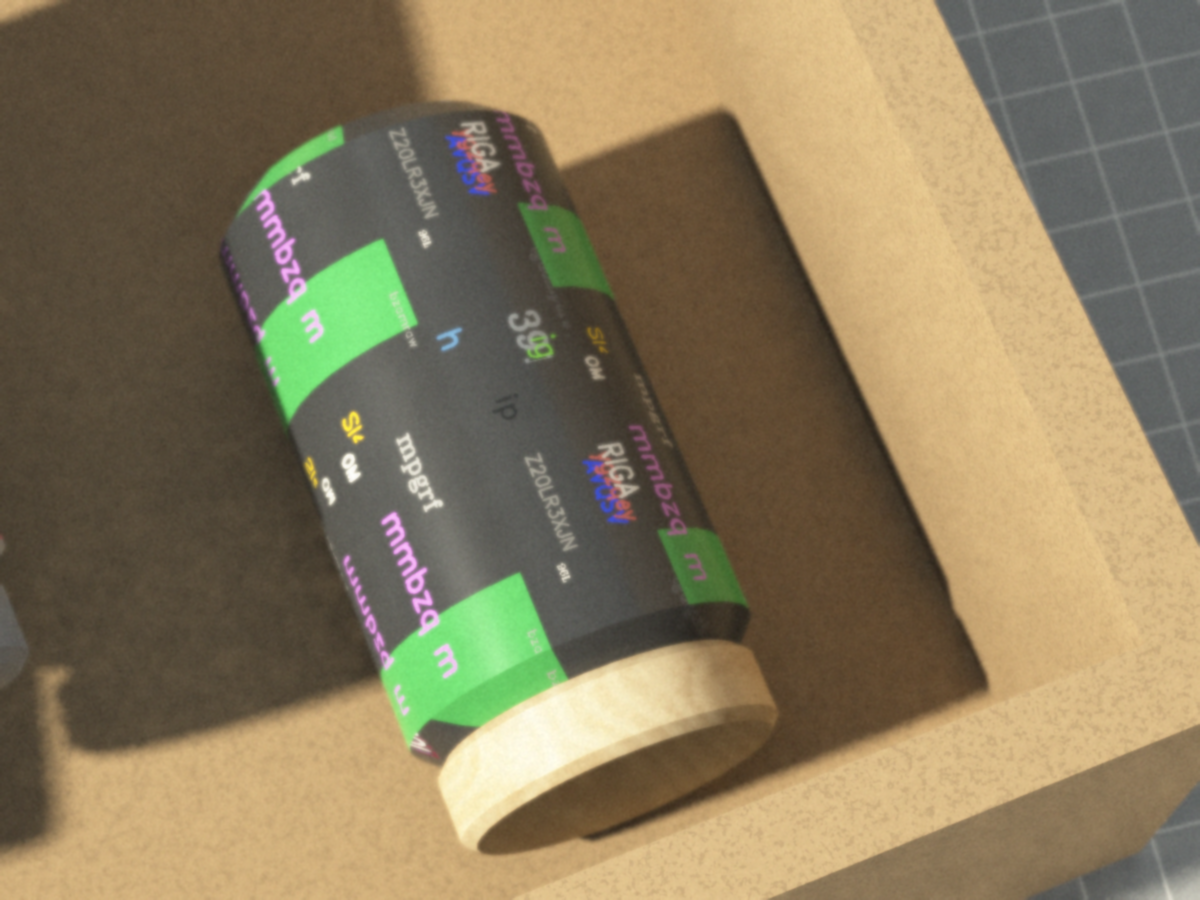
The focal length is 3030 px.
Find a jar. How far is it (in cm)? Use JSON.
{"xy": [494, 474], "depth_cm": 50.5}
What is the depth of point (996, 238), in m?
0.460
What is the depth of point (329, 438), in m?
0.521
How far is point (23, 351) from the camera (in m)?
0.581
